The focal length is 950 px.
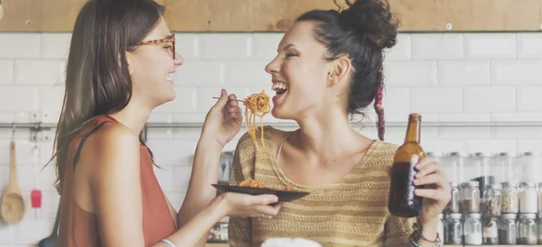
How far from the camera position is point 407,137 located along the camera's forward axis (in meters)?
2.68

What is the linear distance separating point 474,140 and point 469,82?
347 millimetres

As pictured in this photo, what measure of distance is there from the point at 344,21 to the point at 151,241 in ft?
3.08

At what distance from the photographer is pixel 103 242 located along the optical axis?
2.58 meters

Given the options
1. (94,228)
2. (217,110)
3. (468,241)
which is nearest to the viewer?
(94,228)

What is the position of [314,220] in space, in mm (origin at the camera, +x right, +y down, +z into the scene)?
(130, 287, 2801)

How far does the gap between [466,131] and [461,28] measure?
24.7 inches

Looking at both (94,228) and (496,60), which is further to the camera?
(496,60)

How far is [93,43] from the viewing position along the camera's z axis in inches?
105

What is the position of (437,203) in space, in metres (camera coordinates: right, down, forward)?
(0.46, 0.22, 2.61)

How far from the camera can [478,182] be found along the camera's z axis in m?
5.28

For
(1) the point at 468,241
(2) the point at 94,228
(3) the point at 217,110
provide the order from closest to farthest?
(2) the point at 94,228
(3) the point at 217,110
(1) the point at 468,241

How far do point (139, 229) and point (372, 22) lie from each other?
0.99 metres

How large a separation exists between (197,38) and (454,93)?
159 centimetres

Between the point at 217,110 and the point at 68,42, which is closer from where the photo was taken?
the point at 217,110

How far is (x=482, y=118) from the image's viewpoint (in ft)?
18.7

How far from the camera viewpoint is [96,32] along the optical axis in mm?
2680

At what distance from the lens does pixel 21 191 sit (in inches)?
226

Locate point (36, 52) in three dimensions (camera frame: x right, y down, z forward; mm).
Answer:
(-1435, -436, 5798)

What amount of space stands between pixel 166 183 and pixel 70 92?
10.0 feet

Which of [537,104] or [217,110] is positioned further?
[537,104]

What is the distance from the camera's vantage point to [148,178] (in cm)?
283

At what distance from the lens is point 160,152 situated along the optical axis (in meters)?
5.73
